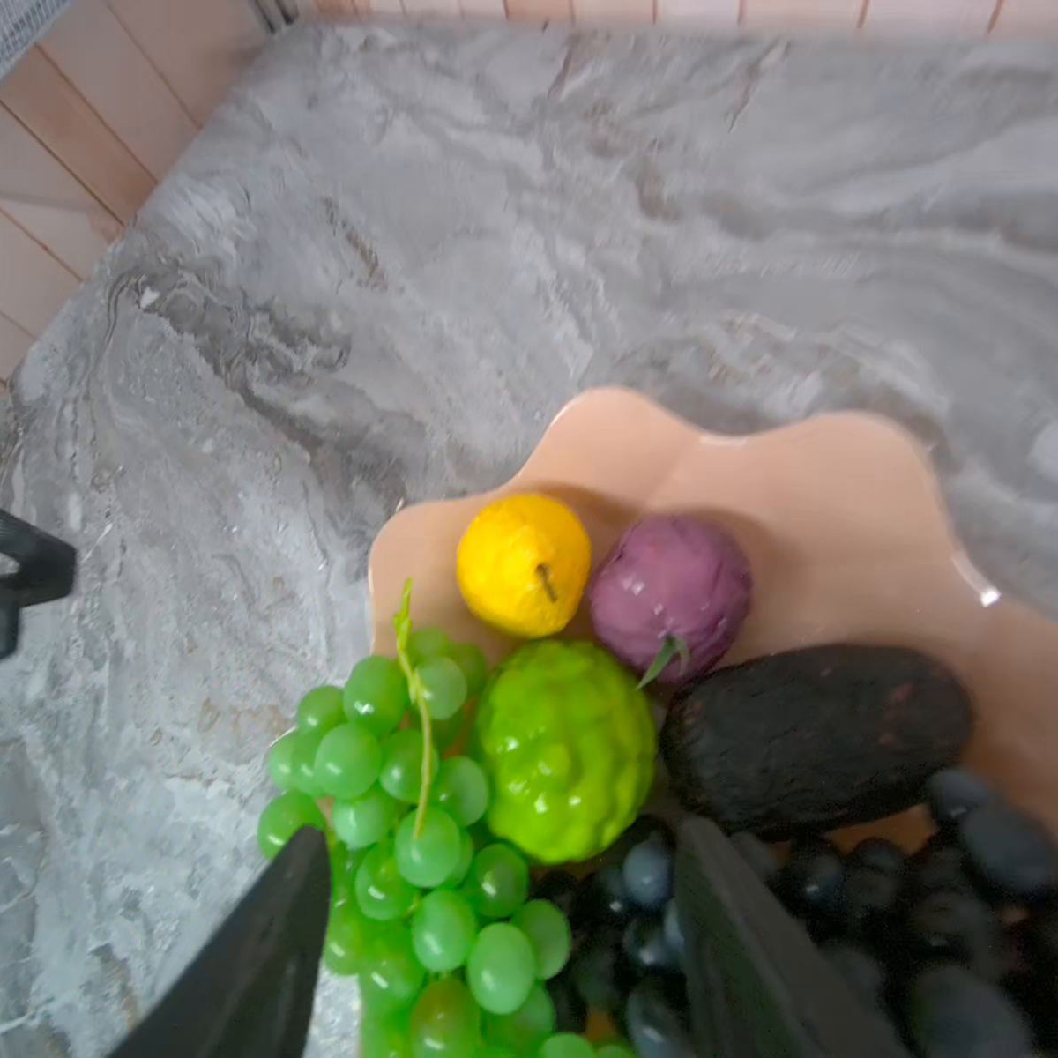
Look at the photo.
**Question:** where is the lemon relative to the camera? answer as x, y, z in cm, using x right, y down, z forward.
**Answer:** 0.8, 1.3, 19.9

